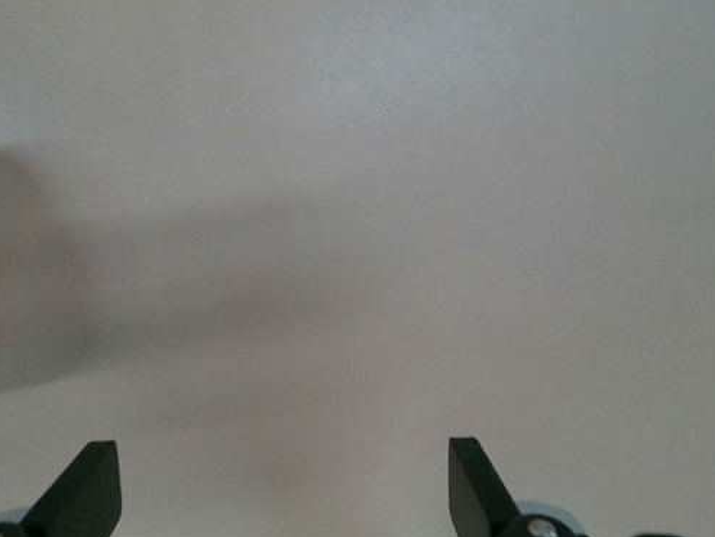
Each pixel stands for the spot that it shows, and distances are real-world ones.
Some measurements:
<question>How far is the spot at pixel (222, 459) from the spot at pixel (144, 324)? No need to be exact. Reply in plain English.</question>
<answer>About 18 centimeters, straight-line.</answer>
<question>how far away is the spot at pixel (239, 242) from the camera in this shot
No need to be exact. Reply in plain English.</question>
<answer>Maybe 58 centimeters.</answer>
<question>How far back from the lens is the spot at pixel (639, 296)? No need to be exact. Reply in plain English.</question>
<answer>62 centimeters from the camera.</answer>
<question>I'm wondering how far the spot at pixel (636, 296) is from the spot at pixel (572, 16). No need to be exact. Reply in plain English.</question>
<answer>It's about 30 centimeters.</answer>
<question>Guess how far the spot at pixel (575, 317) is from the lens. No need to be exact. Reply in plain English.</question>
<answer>I'd say 62 centimeters.</answer>
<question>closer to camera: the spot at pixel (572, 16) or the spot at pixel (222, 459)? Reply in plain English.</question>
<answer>I'd say the spot at pixel (572, 16).</answer>
